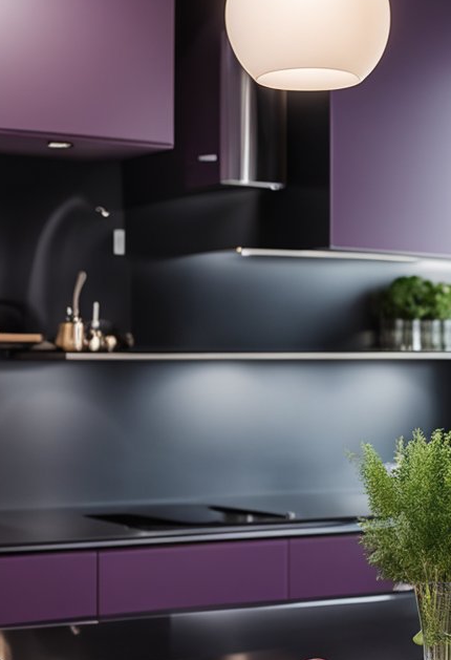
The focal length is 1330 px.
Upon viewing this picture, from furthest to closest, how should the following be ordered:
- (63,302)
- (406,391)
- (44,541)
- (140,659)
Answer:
(406,391) → (63,302) → (44,541) → (140,659)

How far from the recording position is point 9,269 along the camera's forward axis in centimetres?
406

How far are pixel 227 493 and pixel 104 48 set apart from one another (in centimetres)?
155

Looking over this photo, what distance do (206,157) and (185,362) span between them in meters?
0.77

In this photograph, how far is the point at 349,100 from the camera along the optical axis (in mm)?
4250

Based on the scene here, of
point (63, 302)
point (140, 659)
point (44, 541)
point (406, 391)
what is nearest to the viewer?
point (140, 659)

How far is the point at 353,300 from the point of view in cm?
474

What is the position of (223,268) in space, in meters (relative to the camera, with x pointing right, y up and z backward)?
(-0.01, 0.21, -4.45)

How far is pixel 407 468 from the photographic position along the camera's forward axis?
172 cm

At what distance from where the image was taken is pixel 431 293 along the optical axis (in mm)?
4656

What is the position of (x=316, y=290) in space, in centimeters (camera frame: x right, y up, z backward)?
(32, 14, -466)

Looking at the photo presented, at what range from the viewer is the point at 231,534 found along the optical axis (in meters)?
3.61

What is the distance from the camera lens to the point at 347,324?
4.72 m

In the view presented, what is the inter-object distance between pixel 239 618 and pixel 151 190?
84.3 inches

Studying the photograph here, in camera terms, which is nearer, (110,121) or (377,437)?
(110,121)

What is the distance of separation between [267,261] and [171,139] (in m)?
0.86

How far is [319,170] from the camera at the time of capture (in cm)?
425

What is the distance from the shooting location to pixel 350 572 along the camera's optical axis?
3.80 m

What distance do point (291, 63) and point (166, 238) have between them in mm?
2379

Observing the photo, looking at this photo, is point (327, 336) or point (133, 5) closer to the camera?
point (133, 5)

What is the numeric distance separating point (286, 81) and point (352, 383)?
2.72 meters

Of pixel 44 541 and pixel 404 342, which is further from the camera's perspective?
pixel 404 342

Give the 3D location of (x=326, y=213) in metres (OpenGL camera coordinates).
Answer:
(0.32, 0.37, -4.21)
